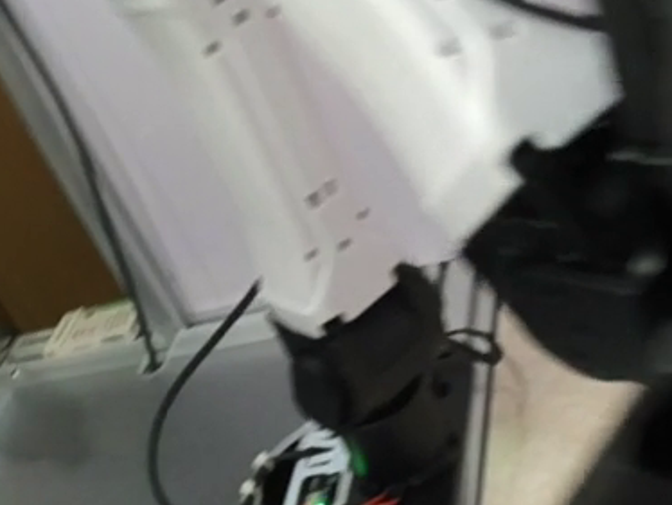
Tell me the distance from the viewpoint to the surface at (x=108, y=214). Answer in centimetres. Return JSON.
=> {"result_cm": 71}
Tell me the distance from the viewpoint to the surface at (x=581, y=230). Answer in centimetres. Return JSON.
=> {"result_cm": 24}
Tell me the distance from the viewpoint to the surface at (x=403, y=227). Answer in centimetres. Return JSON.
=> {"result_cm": 72}
